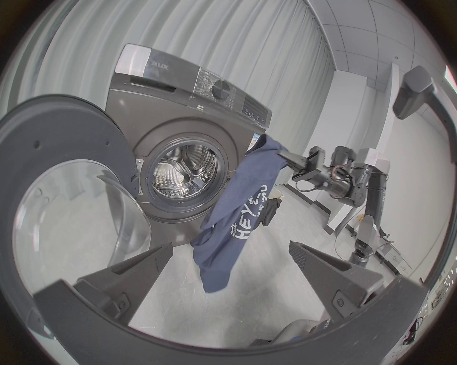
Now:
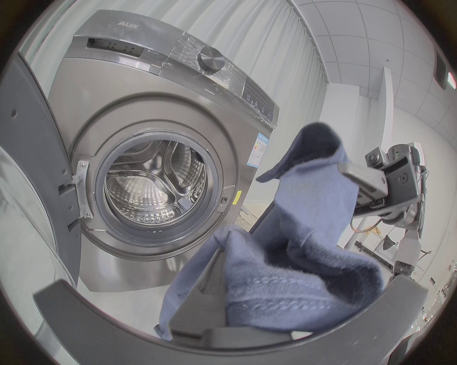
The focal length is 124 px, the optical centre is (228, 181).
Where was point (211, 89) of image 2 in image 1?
[221, 110]
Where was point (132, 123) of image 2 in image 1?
[171, 135]
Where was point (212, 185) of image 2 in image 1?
[220, 170]
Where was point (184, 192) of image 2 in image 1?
[197, 173]
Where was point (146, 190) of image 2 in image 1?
[168, 172]
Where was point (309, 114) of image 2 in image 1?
[313, 101]
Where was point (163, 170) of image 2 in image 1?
[181, 157]
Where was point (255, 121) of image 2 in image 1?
[252, 126]
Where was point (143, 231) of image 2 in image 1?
[172, 202]
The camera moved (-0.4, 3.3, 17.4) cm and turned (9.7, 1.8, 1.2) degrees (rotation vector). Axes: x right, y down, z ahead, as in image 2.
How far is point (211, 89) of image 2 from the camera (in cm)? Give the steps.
In image 1: (221, 110)
Lens distortion: too large to triangulate
Depth by eye ~ 22.9 cm
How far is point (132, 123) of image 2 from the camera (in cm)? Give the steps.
In image 1: (171, 135)
Lens distortion: too large to triangulate
Depth by eye ~ 18.5 cm
